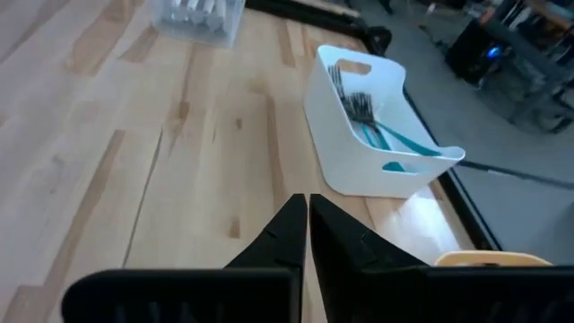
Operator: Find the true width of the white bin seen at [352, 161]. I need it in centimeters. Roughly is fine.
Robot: 20
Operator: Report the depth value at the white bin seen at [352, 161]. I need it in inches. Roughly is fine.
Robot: 11
